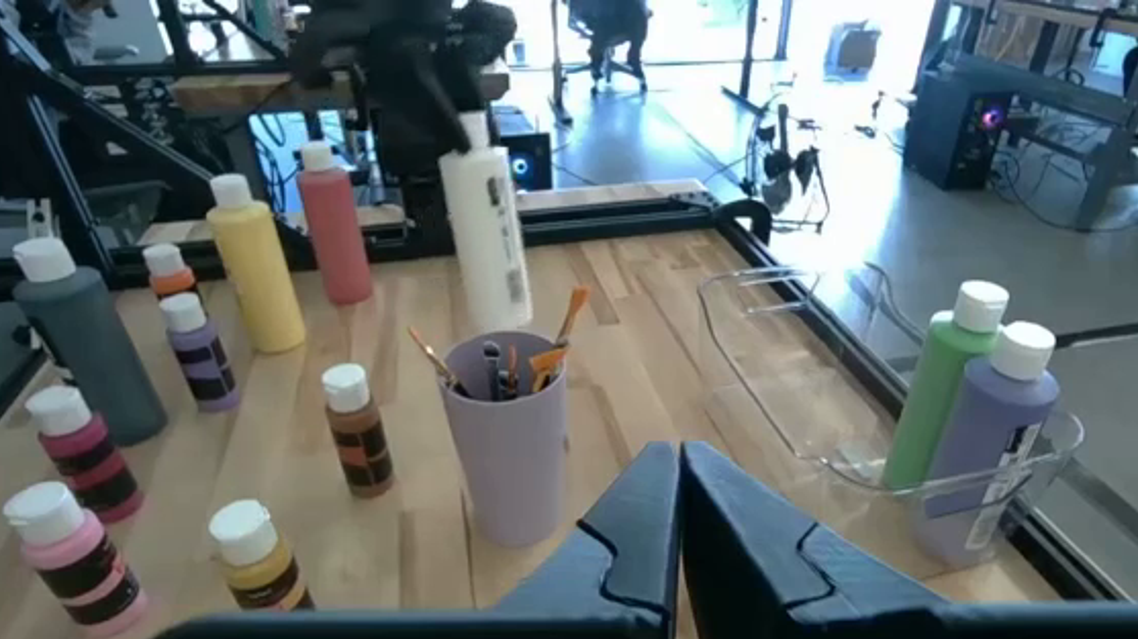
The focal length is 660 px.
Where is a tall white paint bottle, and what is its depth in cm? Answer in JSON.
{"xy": [485, 225], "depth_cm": 47.1}
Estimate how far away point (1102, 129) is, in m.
2.941
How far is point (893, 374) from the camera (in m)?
0.588
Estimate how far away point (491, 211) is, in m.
0.468
